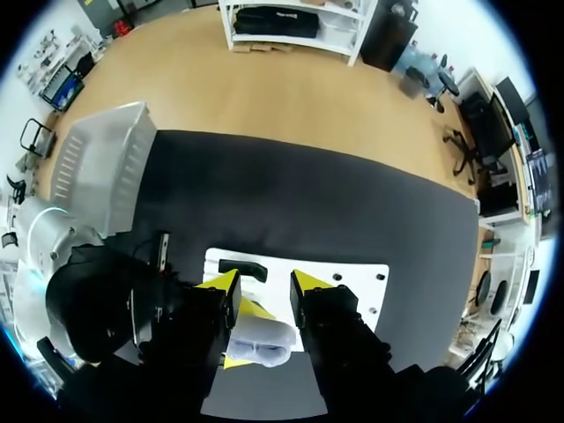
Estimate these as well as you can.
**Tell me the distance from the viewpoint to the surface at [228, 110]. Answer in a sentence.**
The depth of the surface at [228, 110] is 115.6 cm.

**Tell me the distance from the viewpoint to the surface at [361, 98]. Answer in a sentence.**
The depth of the surface at [361, 98] is 118.6 cm.

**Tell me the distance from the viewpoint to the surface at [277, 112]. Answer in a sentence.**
The depth of the surface at [277, 112] is 115.0 cm.

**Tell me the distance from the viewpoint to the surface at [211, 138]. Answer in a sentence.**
The depth of the surface at [211, 138] is 30.3 cm.

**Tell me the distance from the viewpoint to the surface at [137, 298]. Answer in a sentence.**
The depth of the surface at [137, 298] is 9.9 cm.

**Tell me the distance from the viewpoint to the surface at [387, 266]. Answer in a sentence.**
The depth of the surface at [387, 266] is 25.8 cm.

